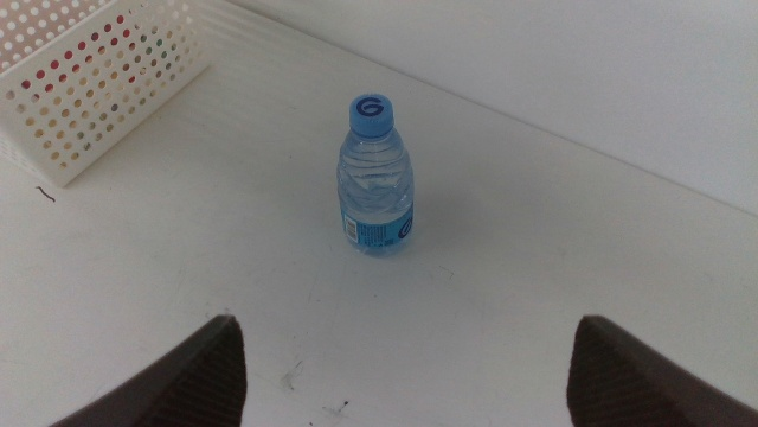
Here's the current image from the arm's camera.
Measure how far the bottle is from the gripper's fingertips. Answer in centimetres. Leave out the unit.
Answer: 29.3
